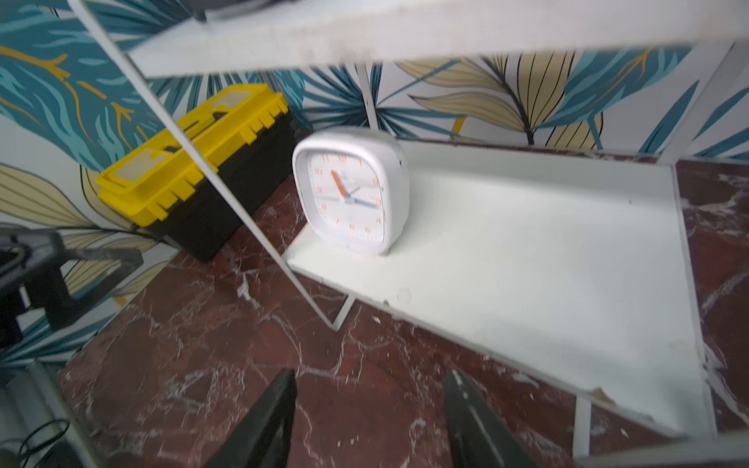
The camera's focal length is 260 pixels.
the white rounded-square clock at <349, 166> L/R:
left
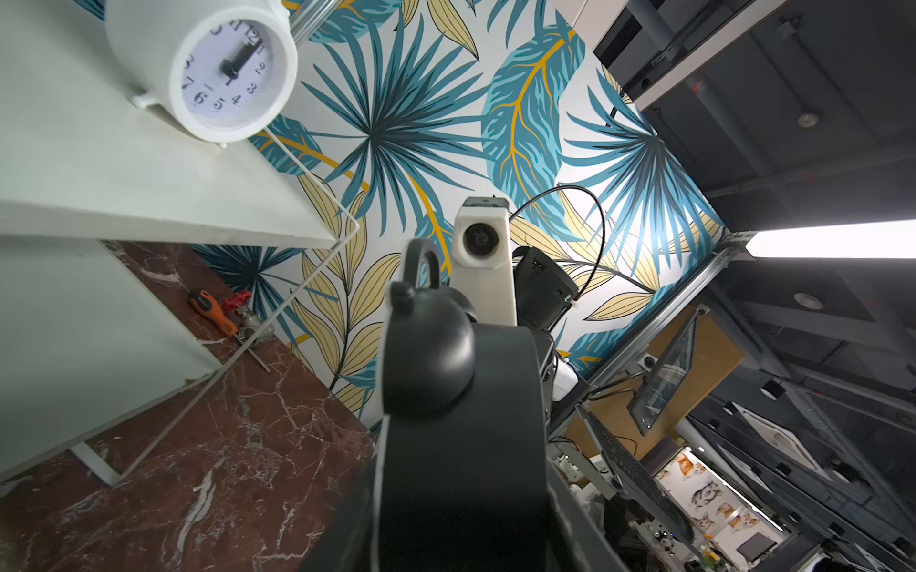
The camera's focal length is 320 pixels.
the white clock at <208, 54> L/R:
left
